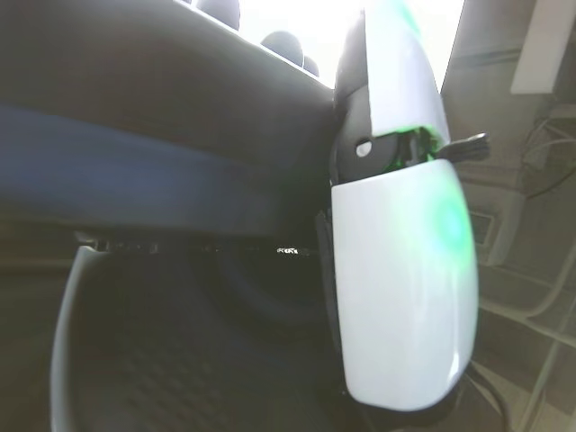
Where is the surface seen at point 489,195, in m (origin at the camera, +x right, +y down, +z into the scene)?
(1.226, -0.268, 1.893)

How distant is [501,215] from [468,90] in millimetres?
815

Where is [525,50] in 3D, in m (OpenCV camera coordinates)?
(1.279, -1.049, 1.621)

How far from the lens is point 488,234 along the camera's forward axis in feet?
6.333

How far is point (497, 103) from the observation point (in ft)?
5.848

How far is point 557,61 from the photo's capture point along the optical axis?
1.542m

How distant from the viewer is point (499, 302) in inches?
81.91

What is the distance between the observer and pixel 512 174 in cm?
179.6

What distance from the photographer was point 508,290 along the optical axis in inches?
80.47

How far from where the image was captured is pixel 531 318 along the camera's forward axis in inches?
79.47

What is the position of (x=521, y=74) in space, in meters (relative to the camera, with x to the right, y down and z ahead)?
(1.274, -0.928, 1.649)

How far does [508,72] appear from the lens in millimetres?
1719

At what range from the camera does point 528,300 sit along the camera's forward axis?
200.9 cm
